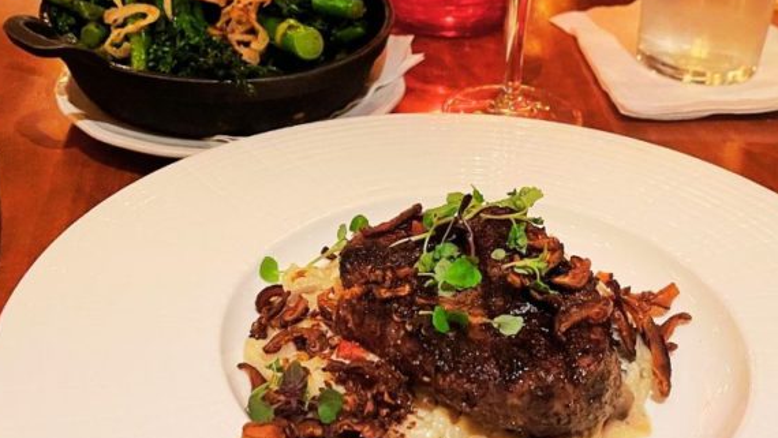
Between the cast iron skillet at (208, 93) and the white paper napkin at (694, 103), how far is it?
~20.2 cm

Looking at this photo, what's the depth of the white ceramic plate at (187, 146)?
46.9 cm.

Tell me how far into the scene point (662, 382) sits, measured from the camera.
About 39.2 cm.

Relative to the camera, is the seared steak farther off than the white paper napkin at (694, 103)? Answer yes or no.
No.

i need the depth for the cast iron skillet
About 45.9 cm from the camera.

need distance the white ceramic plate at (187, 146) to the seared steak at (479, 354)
I'd say 15.2 cm.

